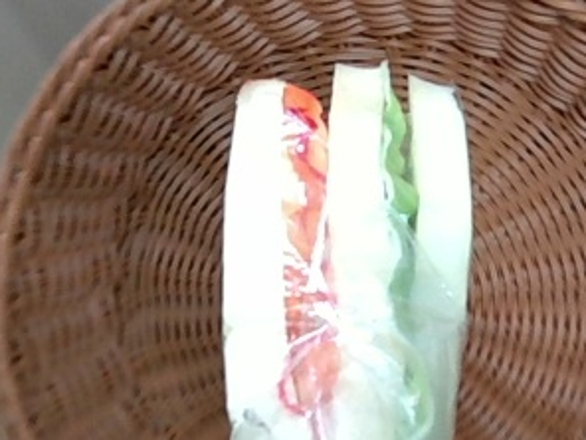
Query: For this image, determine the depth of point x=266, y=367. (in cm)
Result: 11.8 cm
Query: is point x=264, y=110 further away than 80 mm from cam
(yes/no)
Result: yes
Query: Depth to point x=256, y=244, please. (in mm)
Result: 129 mm
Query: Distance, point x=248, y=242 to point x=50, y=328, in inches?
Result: 8.5 in
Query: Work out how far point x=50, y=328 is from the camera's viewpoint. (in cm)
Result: 32.5 cm
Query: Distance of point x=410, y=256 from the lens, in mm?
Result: 125 mm
